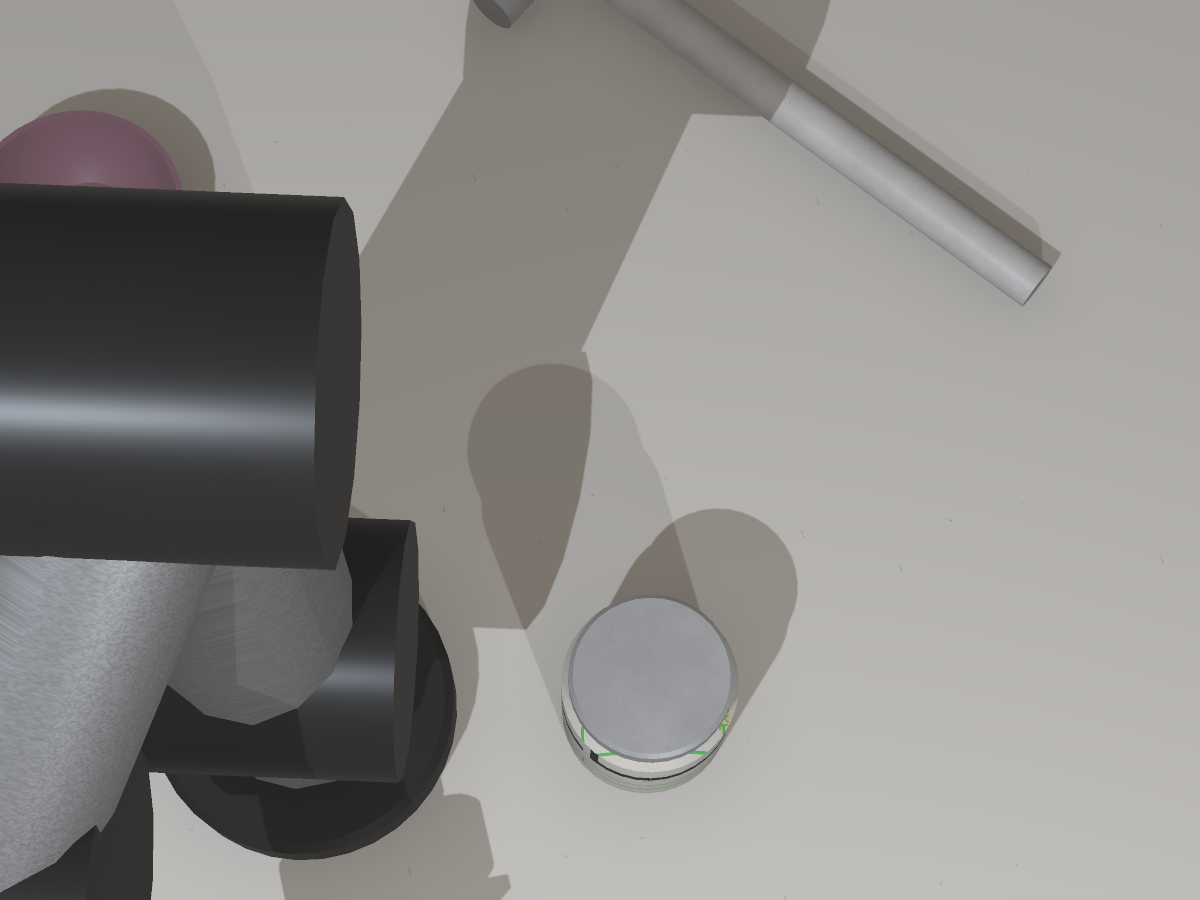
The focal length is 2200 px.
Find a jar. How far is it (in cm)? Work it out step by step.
Location: (648, 693)
Opposite edges: (561, 693), (737, 693)
Size in pixels = 737 - 561 = 176 px
True size ≈ 8.0 cm
Depth = focal length · true size / size in pixels = 2200 · 8.0 / 176 = 100.0 cm
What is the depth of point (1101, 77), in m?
1.17
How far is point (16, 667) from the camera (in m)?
0.64
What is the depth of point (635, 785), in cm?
102.6
